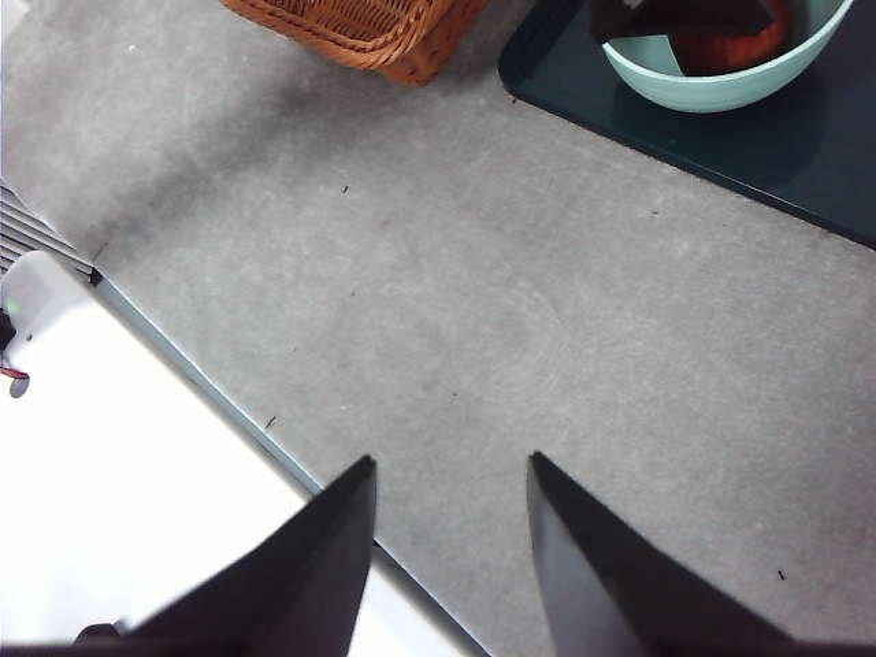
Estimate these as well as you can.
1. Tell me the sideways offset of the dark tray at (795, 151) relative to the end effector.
It's 17.2 cm right.
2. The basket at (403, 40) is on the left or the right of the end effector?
Left!
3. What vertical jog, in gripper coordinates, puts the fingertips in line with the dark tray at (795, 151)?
Move 4.2 cm up.
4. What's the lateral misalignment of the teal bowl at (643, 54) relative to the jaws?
Something like 10.6 cm right.
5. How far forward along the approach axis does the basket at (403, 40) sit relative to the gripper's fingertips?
The basket at (403, 40) is 27.9 cm ahead.
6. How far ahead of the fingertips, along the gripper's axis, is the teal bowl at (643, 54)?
Around 26.5 cm to go.
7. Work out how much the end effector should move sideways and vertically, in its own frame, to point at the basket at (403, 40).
Go 2.6 cm left and 9.6 cm up.
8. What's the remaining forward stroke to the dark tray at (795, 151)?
21.4 cm forward.
